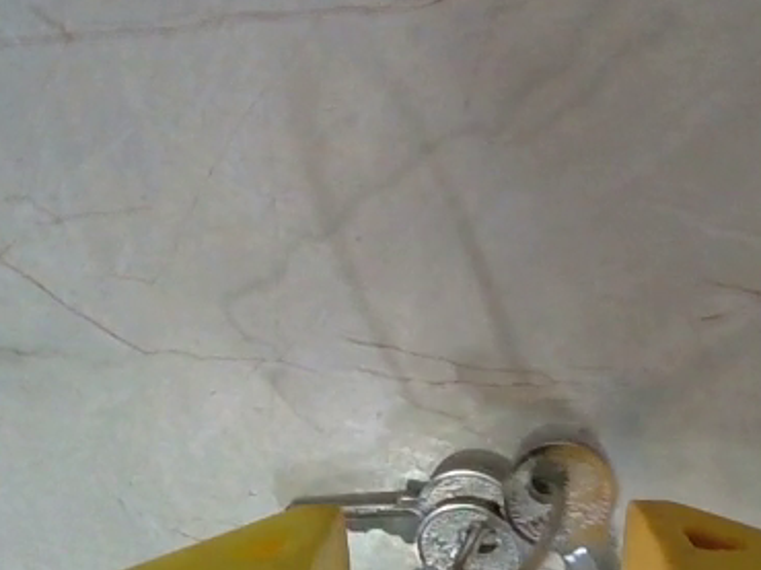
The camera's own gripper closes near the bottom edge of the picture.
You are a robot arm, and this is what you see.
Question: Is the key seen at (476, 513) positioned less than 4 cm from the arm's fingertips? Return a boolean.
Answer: true

